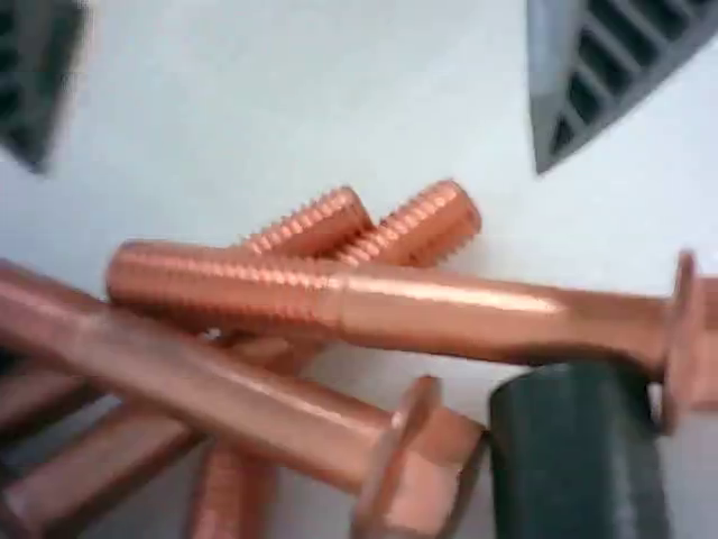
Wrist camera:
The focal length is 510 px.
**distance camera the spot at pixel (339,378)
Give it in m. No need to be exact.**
0.18

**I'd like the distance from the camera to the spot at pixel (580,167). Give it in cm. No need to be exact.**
16

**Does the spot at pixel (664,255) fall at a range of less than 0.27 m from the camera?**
yes

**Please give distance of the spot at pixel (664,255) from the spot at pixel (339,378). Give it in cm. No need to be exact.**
12

